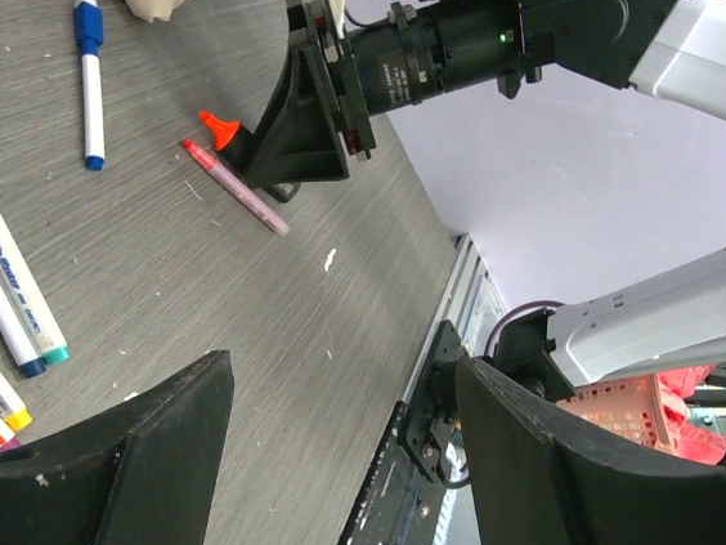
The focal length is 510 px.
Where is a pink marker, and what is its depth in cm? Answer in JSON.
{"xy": [211, 165], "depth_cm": 36.4}
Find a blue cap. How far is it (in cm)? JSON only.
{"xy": [88, 21], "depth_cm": 30.1}
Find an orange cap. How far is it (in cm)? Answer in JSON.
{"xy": [225, 130], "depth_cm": 37.3}
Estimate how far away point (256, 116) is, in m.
0.432
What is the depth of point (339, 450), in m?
0.408
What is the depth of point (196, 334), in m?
0.324
